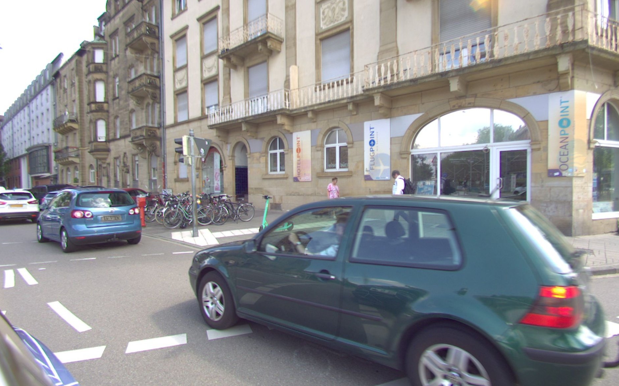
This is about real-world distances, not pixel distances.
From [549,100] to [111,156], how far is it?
3333 centimetres

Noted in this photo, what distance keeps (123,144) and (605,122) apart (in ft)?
103

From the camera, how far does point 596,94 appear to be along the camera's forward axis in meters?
8.78

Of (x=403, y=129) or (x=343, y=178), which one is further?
(x=343, y=178)

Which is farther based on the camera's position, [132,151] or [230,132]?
[132,151]

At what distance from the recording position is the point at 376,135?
489 inches

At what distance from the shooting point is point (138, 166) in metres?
28.1

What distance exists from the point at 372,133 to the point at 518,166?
488 cm

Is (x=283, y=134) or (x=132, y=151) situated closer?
(x=283, y=134)

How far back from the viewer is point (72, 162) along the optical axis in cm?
3573

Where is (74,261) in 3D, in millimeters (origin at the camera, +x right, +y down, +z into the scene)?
(-5039, 1437, 7034)

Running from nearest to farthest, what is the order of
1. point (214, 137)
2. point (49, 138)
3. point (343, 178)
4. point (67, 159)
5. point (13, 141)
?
point (343, 178)
point (214, 137)
point (67, 159)
point (49, 138)
point (13, 141)

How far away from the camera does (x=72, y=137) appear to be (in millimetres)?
37684

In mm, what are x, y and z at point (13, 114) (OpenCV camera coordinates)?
(-61453, -15934, 67888)

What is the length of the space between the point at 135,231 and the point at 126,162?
24.4 metres

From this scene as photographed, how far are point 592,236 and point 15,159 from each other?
8696 centimetres

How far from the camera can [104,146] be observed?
3096 centimetres

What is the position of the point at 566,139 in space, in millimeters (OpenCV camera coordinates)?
(6761, -1364, 8764)

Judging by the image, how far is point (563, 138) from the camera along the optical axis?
8.77 m

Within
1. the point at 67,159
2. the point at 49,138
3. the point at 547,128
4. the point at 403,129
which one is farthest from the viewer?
the point at 49,138

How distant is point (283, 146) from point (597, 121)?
45.6 ft

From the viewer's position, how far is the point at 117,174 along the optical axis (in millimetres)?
30580

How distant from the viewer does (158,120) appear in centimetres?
2430
